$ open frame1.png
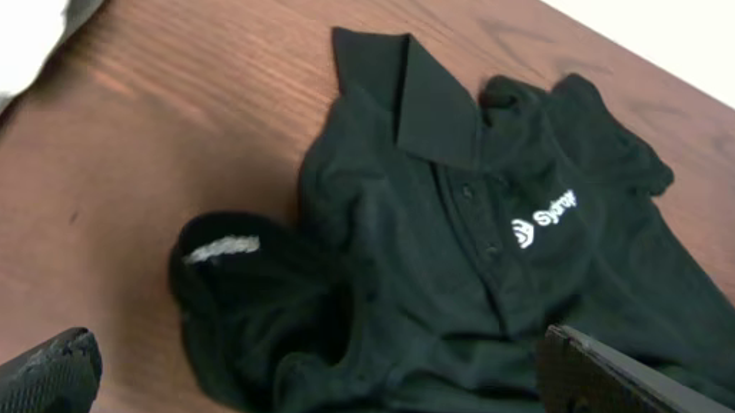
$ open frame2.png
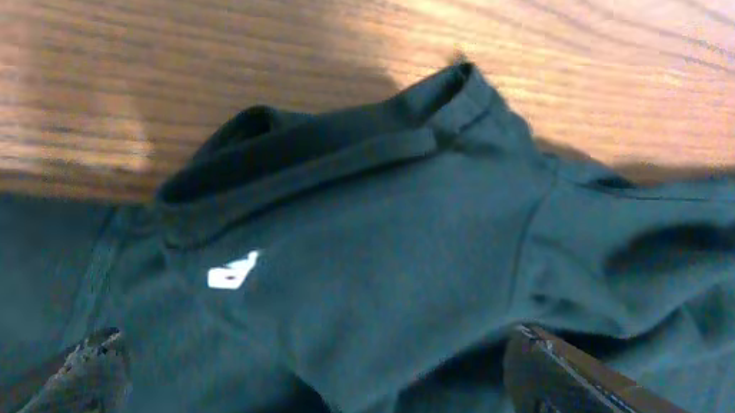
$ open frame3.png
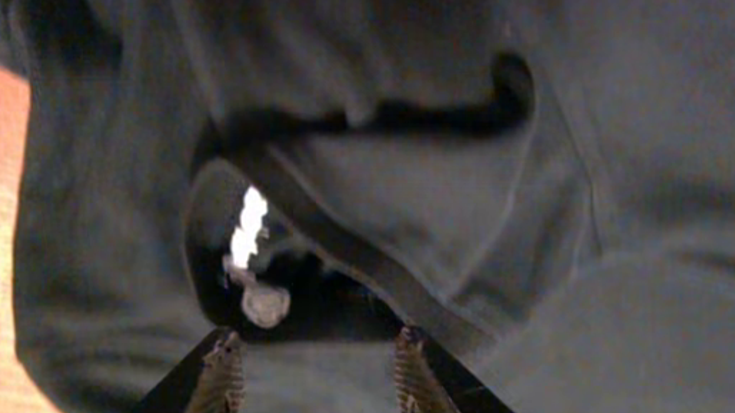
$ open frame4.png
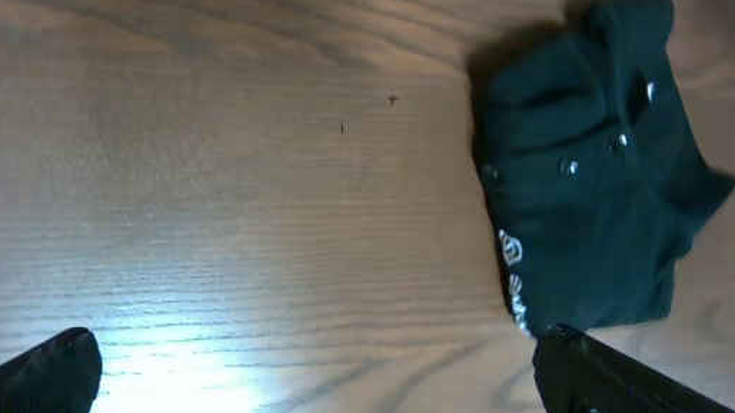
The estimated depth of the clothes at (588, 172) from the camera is 28.0 cm.
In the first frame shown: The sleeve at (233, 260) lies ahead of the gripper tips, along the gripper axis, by 14.9 cm.
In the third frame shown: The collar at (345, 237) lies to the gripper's right.
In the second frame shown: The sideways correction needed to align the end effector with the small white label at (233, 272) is 2.8 cm left.
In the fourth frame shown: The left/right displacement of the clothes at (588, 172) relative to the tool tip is 16.3 cm right.
